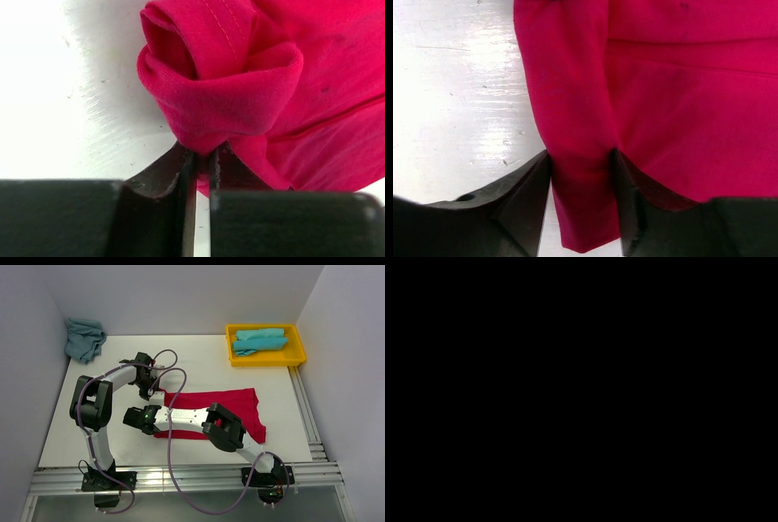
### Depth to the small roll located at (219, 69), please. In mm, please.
106 mm

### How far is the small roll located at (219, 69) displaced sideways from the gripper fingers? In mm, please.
7 mm right

